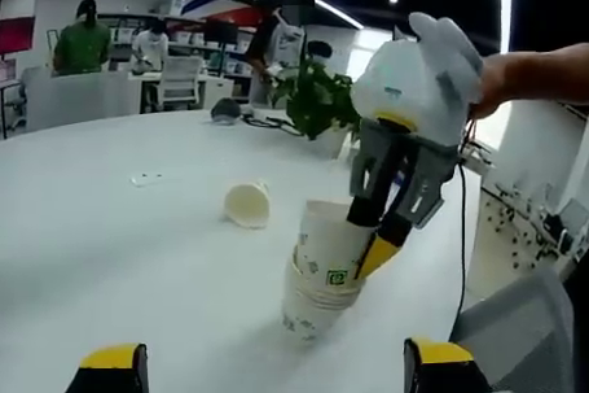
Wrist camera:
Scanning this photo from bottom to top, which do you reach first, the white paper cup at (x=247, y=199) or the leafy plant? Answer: the white paper cup
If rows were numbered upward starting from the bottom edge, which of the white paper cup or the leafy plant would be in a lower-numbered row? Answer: the white paper cup
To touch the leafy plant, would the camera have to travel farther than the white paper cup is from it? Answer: yes
